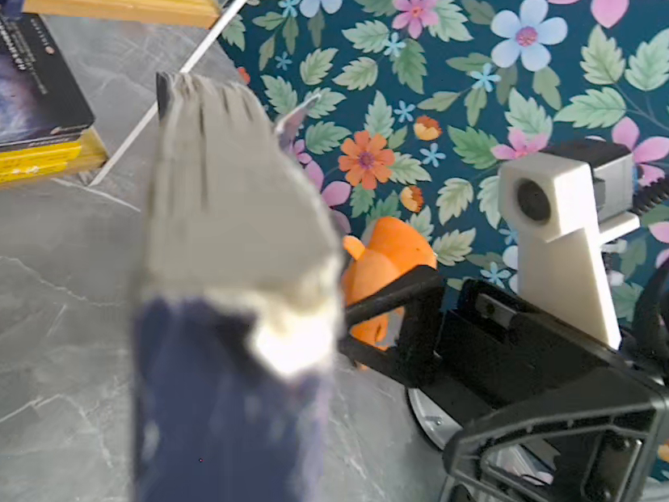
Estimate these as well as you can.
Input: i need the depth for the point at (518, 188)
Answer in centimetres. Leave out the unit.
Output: 28.0
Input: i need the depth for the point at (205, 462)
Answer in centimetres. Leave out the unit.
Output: 4.8
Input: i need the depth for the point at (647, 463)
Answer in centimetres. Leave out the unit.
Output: 24.9
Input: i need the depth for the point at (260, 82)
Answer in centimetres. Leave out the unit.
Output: 91.3
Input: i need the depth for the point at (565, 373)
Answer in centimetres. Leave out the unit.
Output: 28.0
